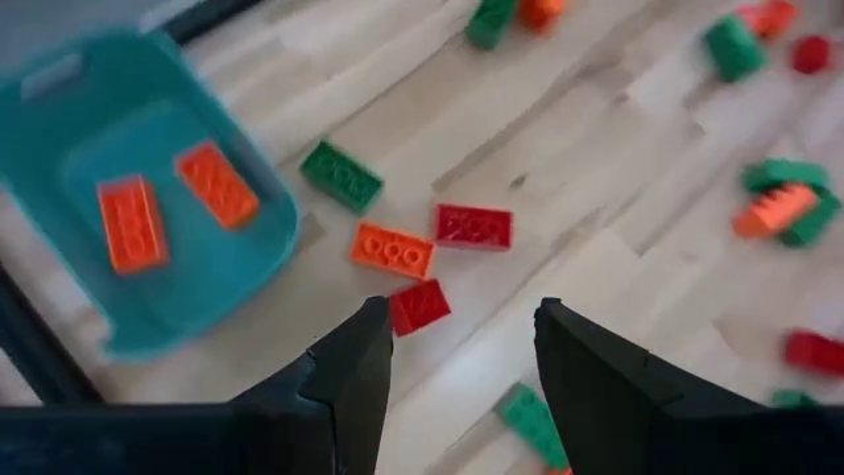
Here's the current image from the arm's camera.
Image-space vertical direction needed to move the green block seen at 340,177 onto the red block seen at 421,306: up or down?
down
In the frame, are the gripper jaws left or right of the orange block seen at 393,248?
right
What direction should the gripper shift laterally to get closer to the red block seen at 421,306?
left
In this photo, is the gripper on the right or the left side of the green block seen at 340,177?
right
